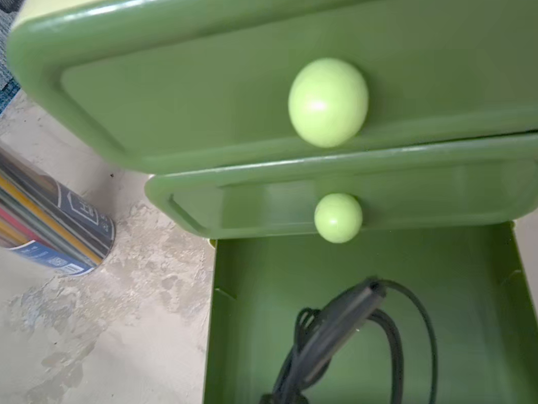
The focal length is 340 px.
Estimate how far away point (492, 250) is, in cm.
24.5
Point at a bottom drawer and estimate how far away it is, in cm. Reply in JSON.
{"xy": [484, 181], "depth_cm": 15.8}
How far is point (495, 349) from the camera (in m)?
0.231
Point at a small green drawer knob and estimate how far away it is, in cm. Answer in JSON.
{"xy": [327, 95], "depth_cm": 10.1}
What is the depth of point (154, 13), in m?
0.092
